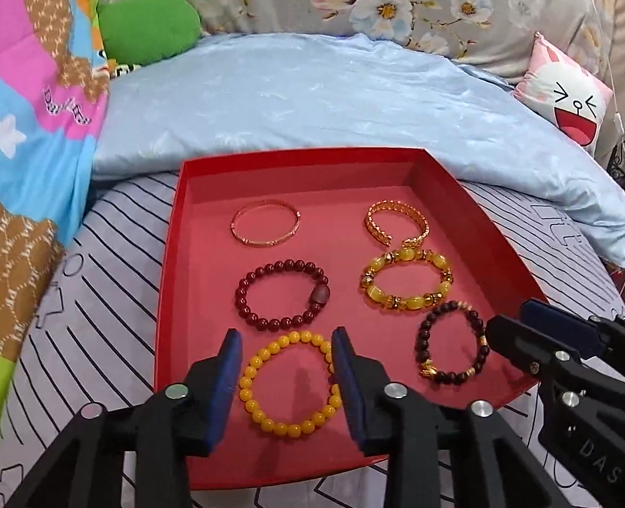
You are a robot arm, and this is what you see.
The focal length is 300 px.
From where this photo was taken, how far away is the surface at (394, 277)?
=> ~8.8 in
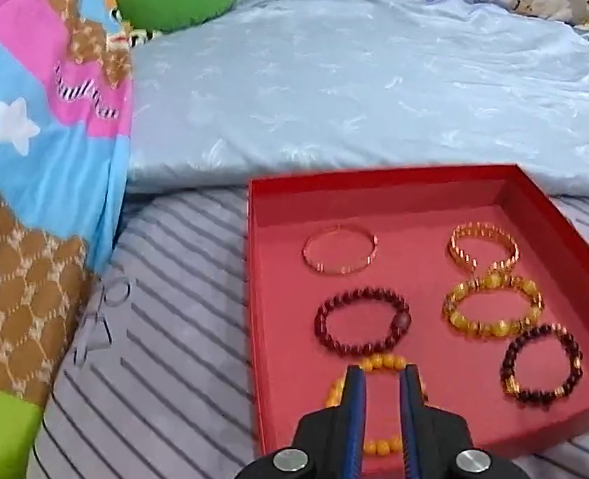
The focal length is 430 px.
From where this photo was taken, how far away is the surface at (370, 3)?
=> ~35.3 in
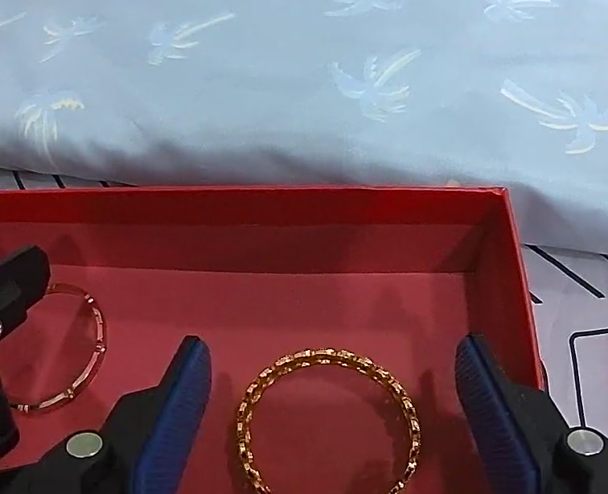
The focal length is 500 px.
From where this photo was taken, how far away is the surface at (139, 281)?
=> ~7.5 in
